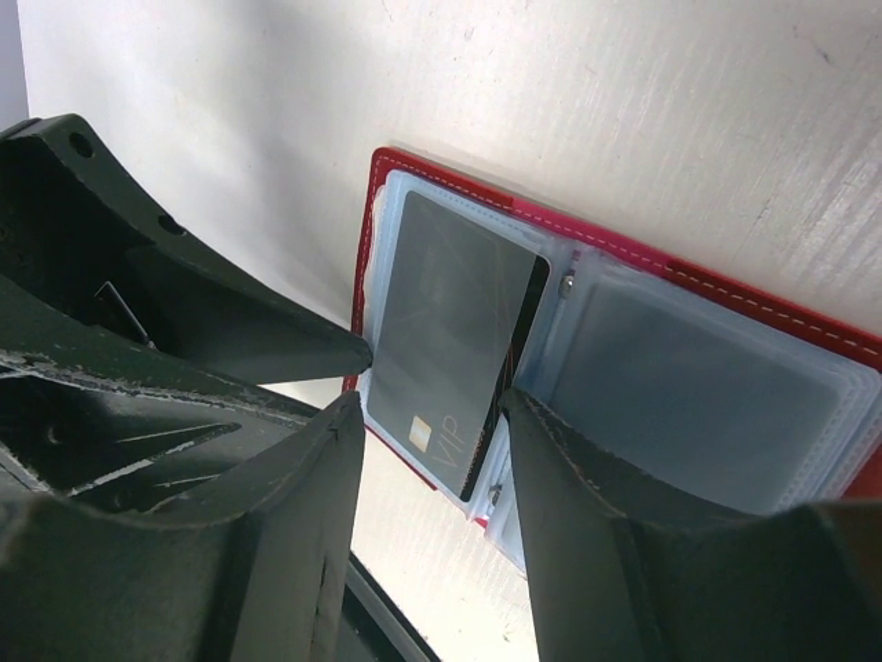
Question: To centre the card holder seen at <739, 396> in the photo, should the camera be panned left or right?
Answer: Right.

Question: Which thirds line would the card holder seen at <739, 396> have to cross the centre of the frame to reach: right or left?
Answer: Left.

